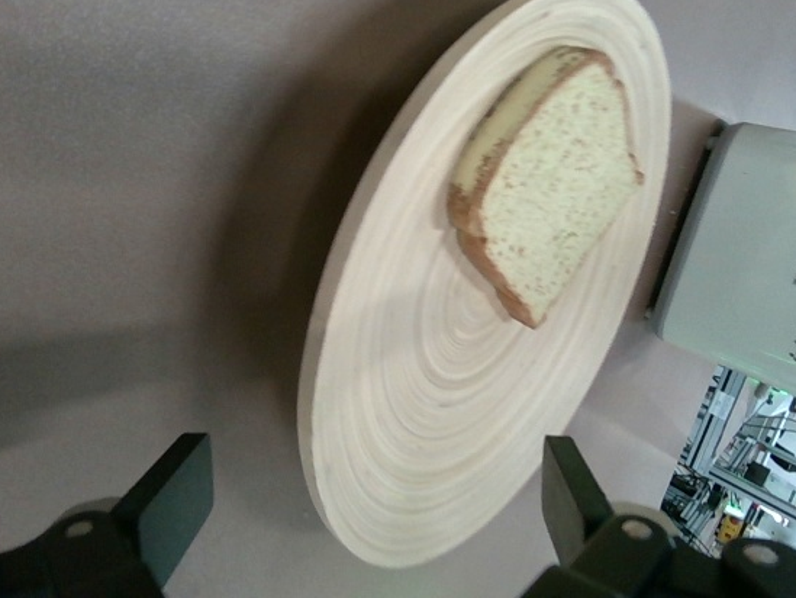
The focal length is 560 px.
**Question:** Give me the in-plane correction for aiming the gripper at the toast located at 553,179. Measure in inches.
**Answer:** 3.0in right and 3.5in up

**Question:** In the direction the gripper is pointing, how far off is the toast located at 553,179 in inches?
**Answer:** 4.2in

